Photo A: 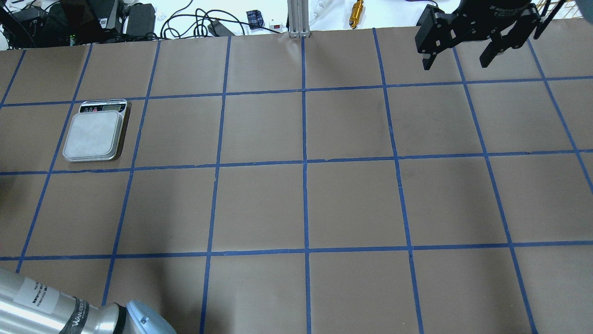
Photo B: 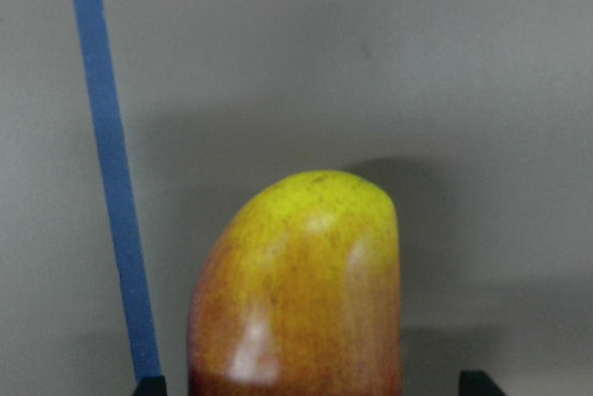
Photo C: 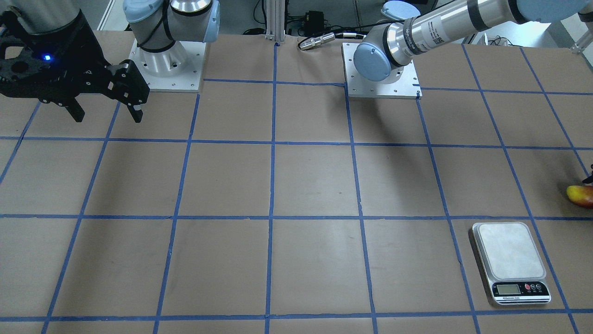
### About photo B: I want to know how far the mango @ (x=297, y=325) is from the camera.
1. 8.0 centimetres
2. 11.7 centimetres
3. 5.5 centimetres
2

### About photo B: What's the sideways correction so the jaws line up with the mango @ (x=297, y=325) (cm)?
Left 0.6 centimetres.

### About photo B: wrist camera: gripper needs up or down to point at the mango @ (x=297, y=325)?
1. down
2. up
2

